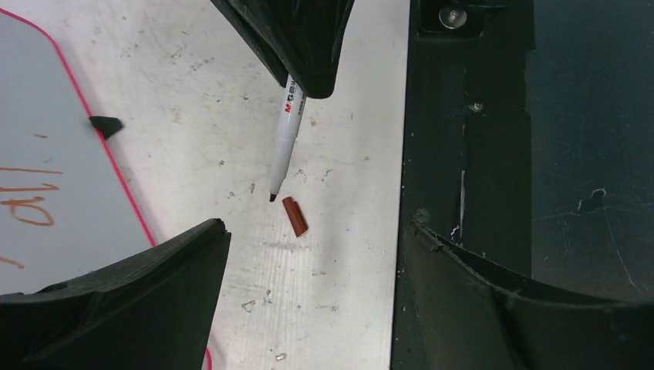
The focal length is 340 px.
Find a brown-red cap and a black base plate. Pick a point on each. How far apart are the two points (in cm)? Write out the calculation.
Brown-red cap: pixel (294, 216), depth ≈ 34.3 cm
Black base plate: pixel (478, 154), depth ≈ 34.8 cm
Gap across the image ≈ 20.2 cm
Depth gap = 34.8 - 34.3 = 0.5 cm
Total distance = sqrt(gap across the image^2 + depth gap^2) = sqrt(20.2^2 + 0.5^2) = 20.2 cm
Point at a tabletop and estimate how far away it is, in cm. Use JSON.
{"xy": [339, 146], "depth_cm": 35.7}
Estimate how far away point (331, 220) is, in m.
0.347
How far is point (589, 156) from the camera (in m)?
0.341
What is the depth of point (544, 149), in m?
0.344
